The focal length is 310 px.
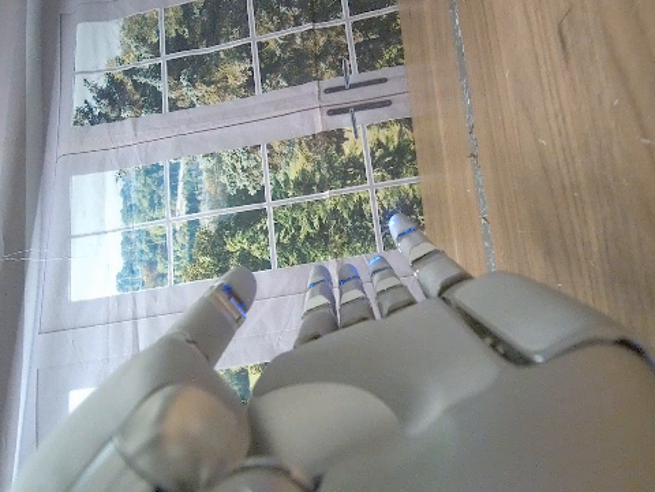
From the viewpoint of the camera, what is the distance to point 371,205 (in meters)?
0.563

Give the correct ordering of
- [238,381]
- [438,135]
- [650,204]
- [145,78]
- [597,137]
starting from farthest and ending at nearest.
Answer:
[145,78] → [238,381] → [438,135] → [597,137] → [650,204]

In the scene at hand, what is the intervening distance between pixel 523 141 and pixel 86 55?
0.871 metres

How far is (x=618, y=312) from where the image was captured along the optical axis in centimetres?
13.7

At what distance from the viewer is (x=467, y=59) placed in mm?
291

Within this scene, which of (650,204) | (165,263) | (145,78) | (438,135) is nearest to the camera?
(650,204)

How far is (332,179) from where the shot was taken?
22.80 inches

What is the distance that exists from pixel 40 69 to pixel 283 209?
60.6 cm

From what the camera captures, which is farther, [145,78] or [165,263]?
[145,78]

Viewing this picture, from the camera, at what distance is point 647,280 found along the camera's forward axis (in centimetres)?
12.1

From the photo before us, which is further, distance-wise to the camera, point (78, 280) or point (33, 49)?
point (33, 49)

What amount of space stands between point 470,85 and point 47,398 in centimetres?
79.3

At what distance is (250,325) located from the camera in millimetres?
551

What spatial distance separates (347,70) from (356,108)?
0.078 metres

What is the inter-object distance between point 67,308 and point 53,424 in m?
0.184

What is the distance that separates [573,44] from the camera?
153mm

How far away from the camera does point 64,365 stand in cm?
57.4

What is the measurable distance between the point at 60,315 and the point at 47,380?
0.106 metres

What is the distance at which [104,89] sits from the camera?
675 millimetres

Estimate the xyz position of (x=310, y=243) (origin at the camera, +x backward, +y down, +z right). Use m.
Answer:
(-0.564, -0.003, -0.030)

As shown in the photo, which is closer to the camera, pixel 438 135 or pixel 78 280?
pixel 438 135

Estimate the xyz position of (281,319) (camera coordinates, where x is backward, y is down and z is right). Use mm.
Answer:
(-547, 120, -80)

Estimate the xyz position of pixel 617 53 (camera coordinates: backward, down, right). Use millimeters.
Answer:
(-128, -76, 126)
